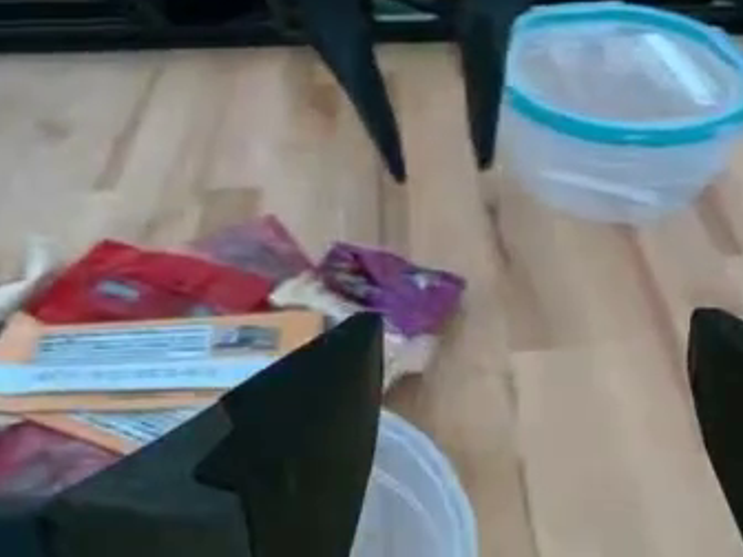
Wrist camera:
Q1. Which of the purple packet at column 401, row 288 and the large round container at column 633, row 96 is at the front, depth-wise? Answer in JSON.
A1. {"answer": "purple packet"}

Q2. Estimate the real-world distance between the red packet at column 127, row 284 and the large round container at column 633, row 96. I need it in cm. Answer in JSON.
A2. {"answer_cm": 29.2}

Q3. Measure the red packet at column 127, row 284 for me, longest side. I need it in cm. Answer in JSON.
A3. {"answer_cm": 11.2}

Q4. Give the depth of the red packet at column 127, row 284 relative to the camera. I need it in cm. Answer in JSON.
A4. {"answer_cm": 36.2}

